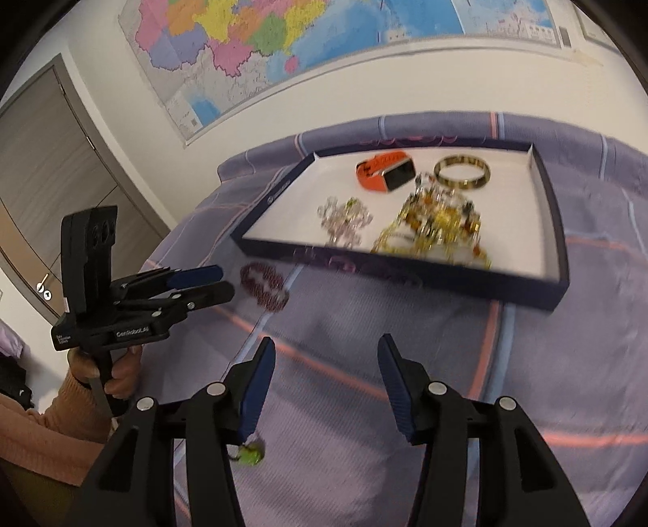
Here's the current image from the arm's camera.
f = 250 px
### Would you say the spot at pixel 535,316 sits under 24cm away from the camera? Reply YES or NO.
YES

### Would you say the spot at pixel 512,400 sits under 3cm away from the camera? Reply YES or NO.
NO

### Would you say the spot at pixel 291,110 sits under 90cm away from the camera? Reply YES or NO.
YES

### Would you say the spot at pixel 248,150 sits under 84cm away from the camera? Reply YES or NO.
YES

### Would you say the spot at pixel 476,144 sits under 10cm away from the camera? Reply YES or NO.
NO

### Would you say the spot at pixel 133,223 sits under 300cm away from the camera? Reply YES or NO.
YES

